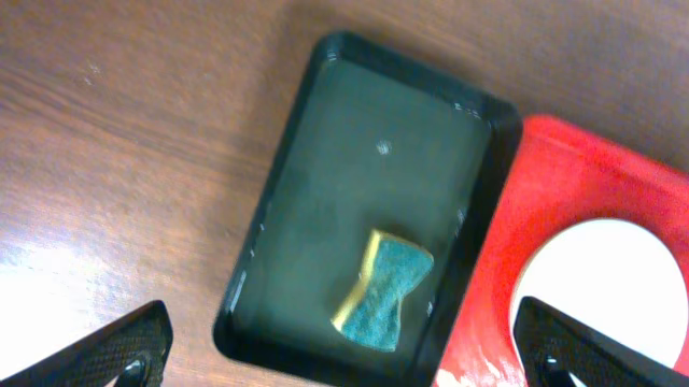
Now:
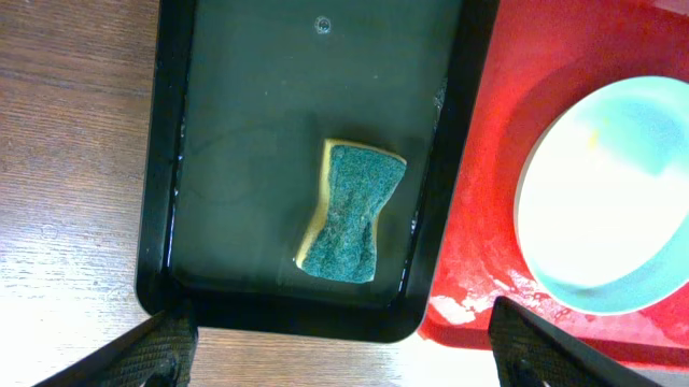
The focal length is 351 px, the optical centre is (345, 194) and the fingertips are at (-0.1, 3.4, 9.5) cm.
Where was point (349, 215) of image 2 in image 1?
[385, 292]
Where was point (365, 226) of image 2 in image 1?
[394, 303]
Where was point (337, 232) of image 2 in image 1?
[373, 304]
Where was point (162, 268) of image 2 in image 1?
[228, 310]
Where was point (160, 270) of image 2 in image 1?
[227, 312]
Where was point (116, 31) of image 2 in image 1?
[237, 127]
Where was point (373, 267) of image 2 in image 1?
[396, 338]
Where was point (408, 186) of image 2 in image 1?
[431, 277]
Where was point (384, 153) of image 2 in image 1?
[419, 249]
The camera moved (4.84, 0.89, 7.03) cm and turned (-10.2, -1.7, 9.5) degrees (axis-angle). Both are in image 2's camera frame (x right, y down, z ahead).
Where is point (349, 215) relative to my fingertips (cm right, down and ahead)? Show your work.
Match in image 1: (385, 292)
Lens distortion: small
With the camera's turn undone = (385, 292) rotated by (10.2, 1.7, -9.5) degrees = (404, 219)
Disparity in x = 404 − 349 = 55 px
Pixels from centre = 404 − 345 = 59 px
Depth = (focal length × move right − pixels from centre × move ahead) / disparity = (351 × 4.84 − 59 × 7.03) / 55 = (1698.84 − 414.77) / 55 = 1284.07 / 55 = 23.3 cm
Right of the camera = (x − centre x) × depth / focal length = (349 − 345) × 23.3 / 351 = 0.3 cm
Down from the camera = (y − centre y) × depth / focal length = (215 − 194) × 23.3 / 351 = 1.4 cm
From the fingertips = (right, down, depth) − fingertips = (0.3, 1.4, 23.3) − (-0.1, 3.4, 9.5) = (0.4, -2.0, 13.8) cm
Is that point where the fingertips would close? no
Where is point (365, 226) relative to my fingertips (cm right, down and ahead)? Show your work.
Match in image 1: (394, 303)
Lens distortion: small
With the camera's turn undone = (394, 303) rotated by (10.2, 1.7, -9.5) degrees = (414, 228)
Disparity in x = 414 − 365 = 49 px
Pixels from centre = 414 − 345 = 69 px
Depth = (focal length × move right − pixels from centre × move ahead) / disparity = (351 × 4.84 − 69 × 7.03) / 49 = (1698.84 − 485.07) / 49 = 1213.77 / 49 = 24.8 cm
Right of the camera = (x − centre x) × depth / focal length = (365 − 345) × 24.8 / 351 = 1.4 cm
Down from the camera = (y − centre y) × depth / focal length = (226 − 194) × 24.8 / 351 = 2.3 cm
From the fingertips = (right, down, depth) − fingertips = (1.4, 2.3, 24.8) − (-0.1, 3.4, 9.5) = (1.5, -1.1, 15.3) cm
Is that point where the fingertips would close? no
